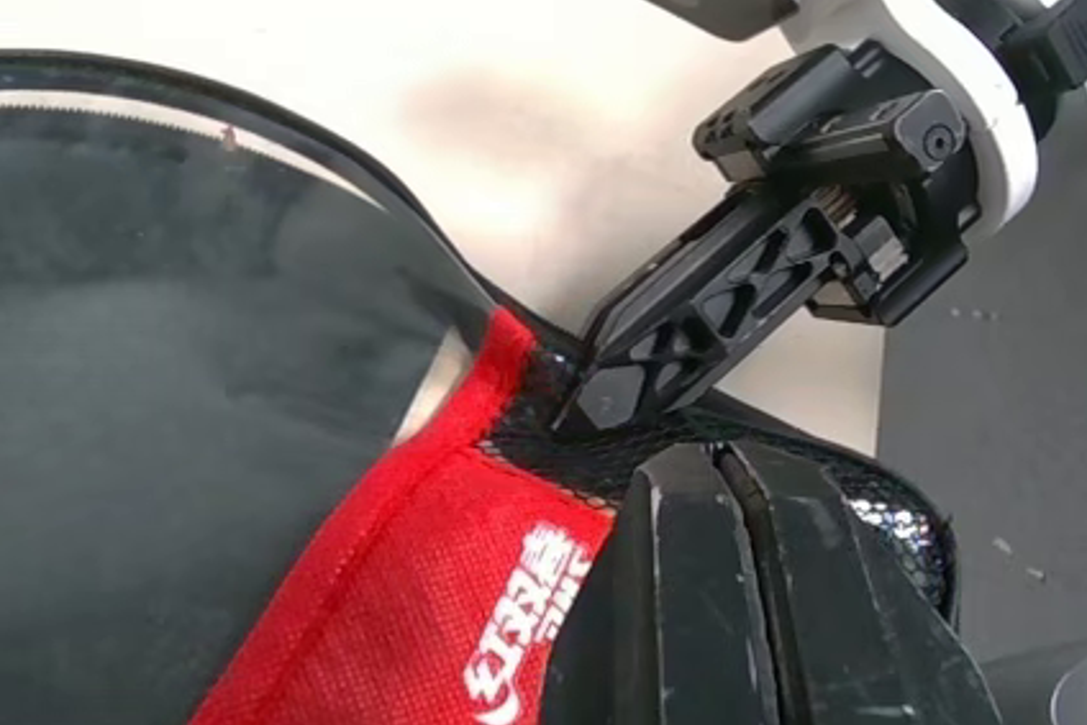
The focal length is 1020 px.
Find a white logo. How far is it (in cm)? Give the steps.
Location: (544, 580)
Edge pixels: (478, 718), (566, 533)
Size in the image = sqrt((566 - 478)**2 + (718 - 533)**2) = 205 px
Physical size ~ 4.2 cm
Distance from the camera = focal length * physical size / size in the image = 1020 * 4.2 / 205 = 20.9 cm
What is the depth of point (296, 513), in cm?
20.4
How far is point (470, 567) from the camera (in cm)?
20.0
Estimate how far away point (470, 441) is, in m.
0.22
